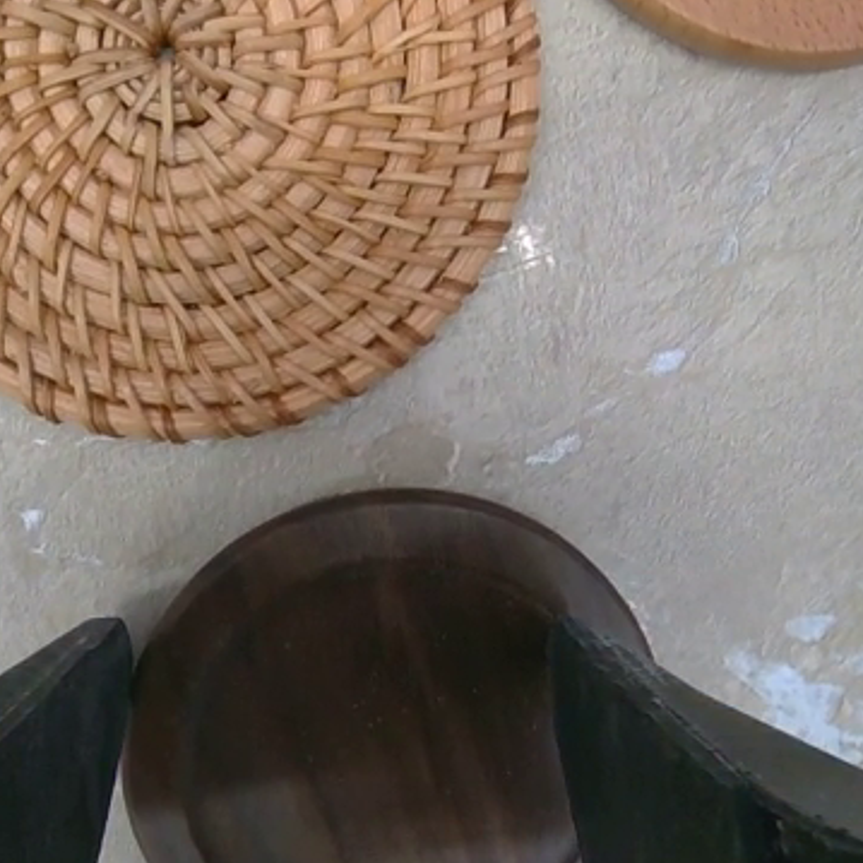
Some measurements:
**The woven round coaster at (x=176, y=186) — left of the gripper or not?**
Yes.

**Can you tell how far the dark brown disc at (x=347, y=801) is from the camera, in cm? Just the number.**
15.4

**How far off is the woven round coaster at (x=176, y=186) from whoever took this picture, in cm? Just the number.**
13.7

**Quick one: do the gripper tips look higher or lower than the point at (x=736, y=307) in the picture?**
Lower.

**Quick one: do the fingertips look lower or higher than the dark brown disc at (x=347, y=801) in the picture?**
Higher.

